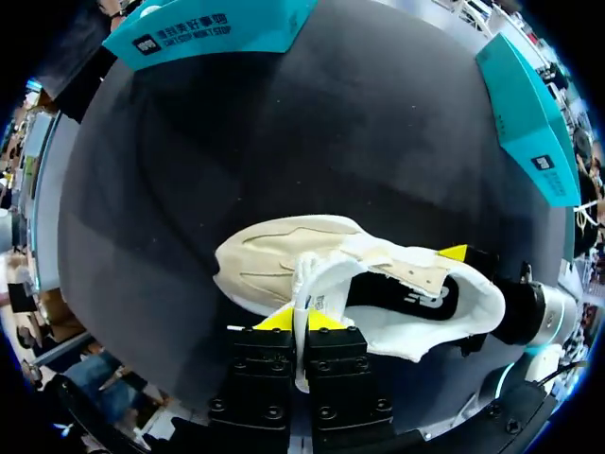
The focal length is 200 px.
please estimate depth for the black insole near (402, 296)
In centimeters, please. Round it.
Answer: 19 centimeters
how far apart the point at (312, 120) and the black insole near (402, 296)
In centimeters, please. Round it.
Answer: 23 centimeters
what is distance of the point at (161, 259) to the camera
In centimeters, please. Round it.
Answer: 22 centimeters
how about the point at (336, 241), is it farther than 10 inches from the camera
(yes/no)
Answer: no
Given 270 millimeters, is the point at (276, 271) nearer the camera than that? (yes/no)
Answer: yes
